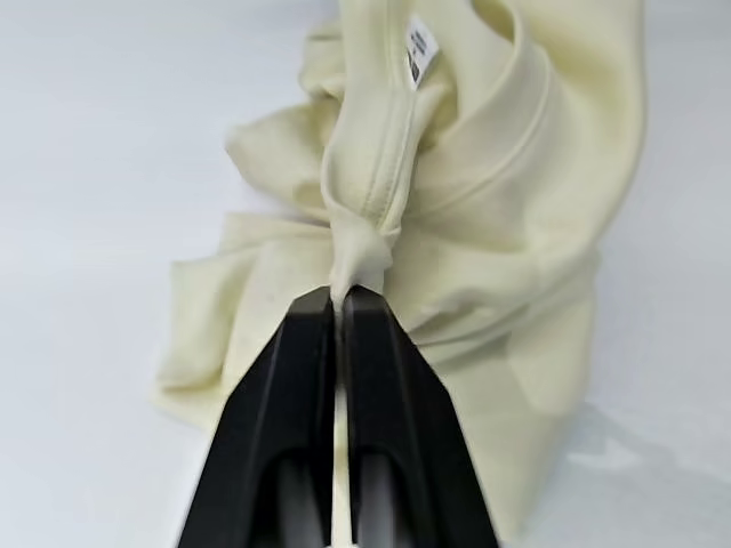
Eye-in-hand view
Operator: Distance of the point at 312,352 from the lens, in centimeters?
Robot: 6.5
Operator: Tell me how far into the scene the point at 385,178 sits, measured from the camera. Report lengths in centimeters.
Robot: 10.1
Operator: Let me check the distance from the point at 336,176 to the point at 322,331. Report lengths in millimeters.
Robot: 53
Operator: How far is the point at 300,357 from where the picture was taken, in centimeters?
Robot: 6.4
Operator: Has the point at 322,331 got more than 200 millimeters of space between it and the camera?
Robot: no
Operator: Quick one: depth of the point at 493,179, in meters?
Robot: 0.117
